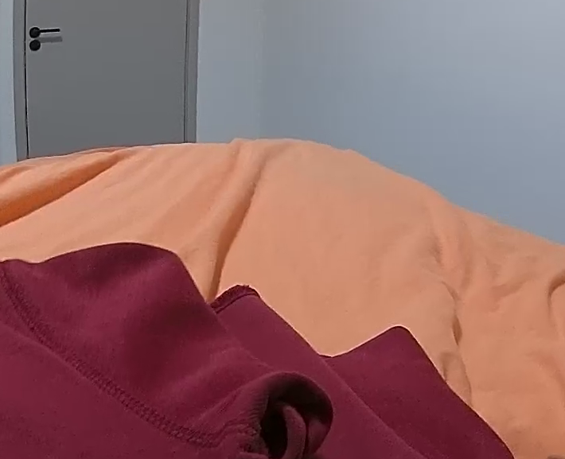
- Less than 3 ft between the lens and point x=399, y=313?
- yes
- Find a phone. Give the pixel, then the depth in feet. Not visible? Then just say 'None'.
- None
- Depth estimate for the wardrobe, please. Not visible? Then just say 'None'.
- None
